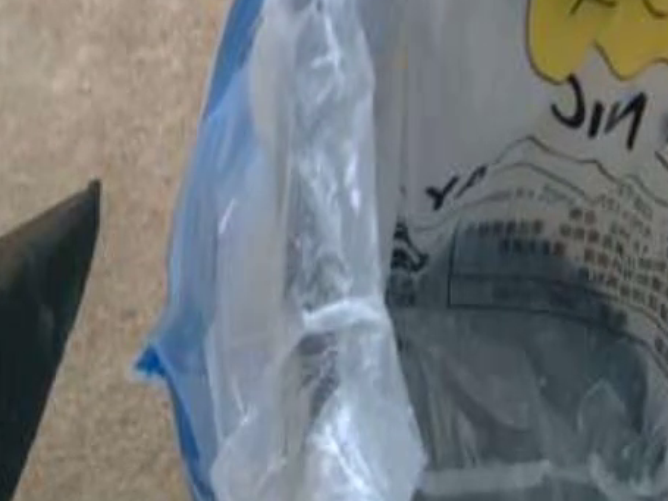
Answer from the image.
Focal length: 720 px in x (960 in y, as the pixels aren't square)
Question: How far does point (x=134, y=84) lie from the point of view of this shot in cm? Return JSON.
Answer: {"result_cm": 41.7}

Question: What's the range from the camera to point (x=560, y=341) in cm? Return JSON.
Answer: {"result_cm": 37.7}

Question: From the camera's point of view, is point (x=442, y=215) or point (x=77, y=27) farther away? Return JSON.
Answer: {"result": "point (x=77, y=27)"}

Question: What's the range from the camera to point (x=38, y=141) in cm? Return JSON.
Answer: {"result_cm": 40.0}

Question: distance from camera to point (x=122, y=259) in cm? Return JSON.
Answer: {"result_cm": 38.7}

Question: Find the depth of point (x=138, y=91). Give it in cm. Return JSON.
Answer: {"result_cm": 41.5}

Question: Point (x=77, y=27) from point (x=38, y=141), distance in cm? Return JSON.
Answer: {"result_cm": 6.2}

